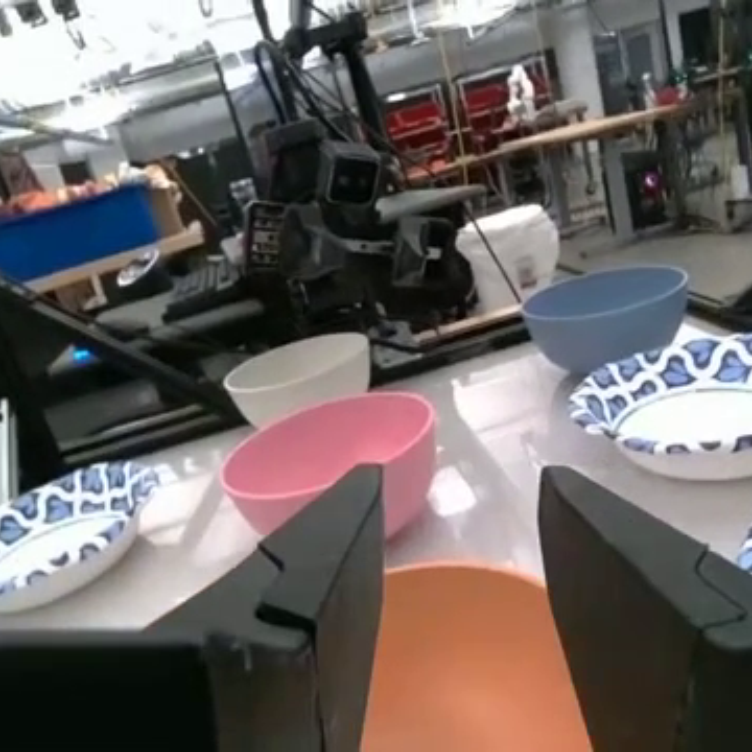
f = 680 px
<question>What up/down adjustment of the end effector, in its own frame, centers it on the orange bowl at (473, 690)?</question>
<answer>down 159 millimeters</answer>
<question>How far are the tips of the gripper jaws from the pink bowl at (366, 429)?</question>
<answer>about 416 millimeters</answer>
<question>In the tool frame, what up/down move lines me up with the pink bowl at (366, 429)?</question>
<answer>down 164 millimeters</answer>
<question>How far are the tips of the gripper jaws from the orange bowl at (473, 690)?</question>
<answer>about 198 millimeters</answer>
